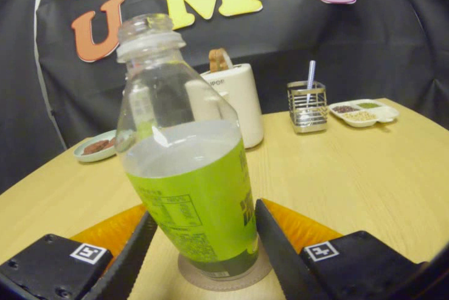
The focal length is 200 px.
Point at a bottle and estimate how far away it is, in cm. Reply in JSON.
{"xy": [177, 143], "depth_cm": 8.8}
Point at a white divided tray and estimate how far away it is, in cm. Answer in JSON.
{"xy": [353, 114], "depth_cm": 33.7}
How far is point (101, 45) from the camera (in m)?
0.63
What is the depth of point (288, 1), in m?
0.46
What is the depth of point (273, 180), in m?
0.24
